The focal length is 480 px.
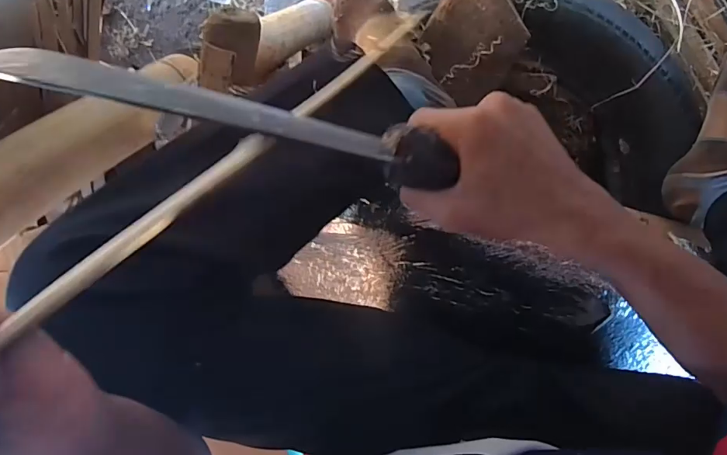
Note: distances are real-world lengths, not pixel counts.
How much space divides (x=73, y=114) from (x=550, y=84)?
56.2 cm

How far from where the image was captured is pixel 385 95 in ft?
1.42

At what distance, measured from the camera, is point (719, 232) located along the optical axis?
431 mm

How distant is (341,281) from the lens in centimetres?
56.5

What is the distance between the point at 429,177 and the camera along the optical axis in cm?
26.7

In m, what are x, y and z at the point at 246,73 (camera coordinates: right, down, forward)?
(-0.129, -0.165, 0.490)

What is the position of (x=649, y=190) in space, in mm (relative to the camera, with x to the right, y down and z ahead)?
(375, -40, 545)

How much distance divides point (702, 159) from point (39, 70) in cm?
62.1

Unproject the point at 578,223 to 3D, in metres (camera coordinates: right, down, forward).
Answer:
(0.124, 0.000, 0.256)

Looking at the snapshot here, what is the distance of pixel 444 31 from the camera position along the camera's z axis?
0.51 m

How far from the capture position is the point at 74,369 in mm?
141

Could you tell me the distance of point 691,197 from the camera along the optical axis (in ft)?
1.52

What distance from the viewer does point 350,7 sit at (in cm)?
53.1

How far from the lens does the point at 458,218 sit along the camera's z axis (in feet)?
0.90
